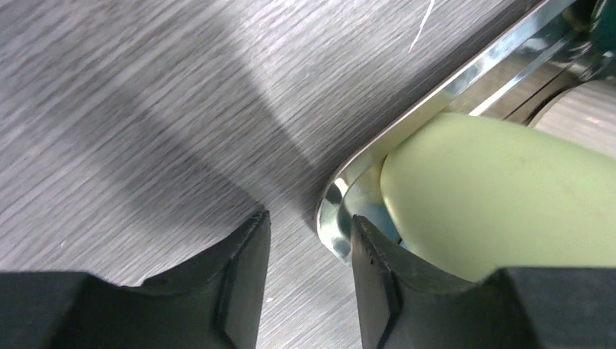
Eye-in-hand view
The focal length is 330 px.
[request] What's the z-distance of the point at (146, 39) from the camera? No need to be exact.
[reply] 93 mm.
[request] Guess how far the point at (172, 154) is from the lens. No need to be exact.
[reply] 115 mm or so.
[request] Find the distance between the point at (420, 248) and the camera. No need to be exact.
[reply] Depth: 123 mm.
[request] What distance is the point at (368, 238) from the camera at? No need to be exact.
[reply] Roughly 107 mm from the viewpoint.
